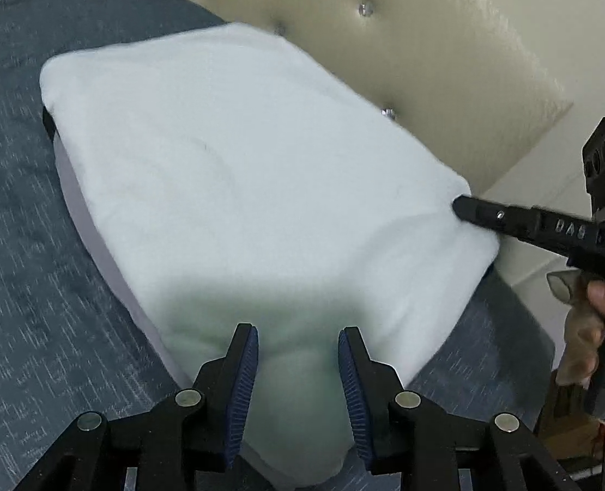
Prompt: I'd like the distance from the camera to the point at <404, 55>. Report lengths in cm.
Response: About 29.3cm from the camera.

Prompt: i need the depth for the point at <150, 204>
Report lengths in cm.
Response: It's about 15.0cm away.

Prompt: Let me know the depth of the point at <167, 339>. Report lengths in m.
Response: The point at <167, 339> sits about 0.129m away.

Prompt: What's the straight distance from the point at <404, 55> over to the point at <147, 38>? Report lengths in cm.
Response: Approximately 32.6cm.

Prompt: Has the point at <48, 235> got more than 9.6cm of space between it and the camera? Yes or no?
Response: yes

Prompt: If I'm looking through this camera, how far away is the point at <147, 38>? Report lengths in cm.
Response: It's 35.1cm away.

